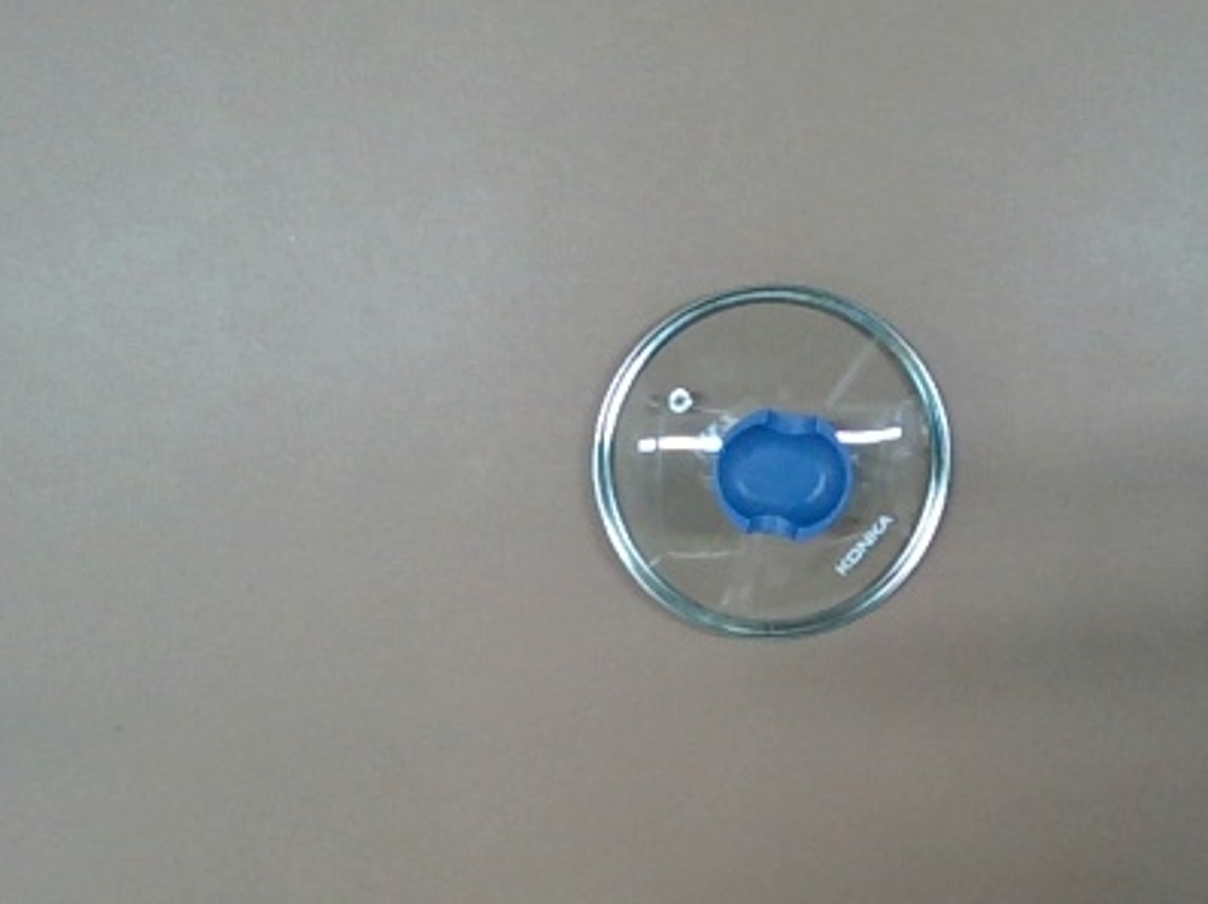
Operator: Is the blue knob more than 10 centimetres in width?
Robot: Nope
Operator: Tell me the distance from the viewpoint to the blue knob.
Robot: 51.8 centimetres
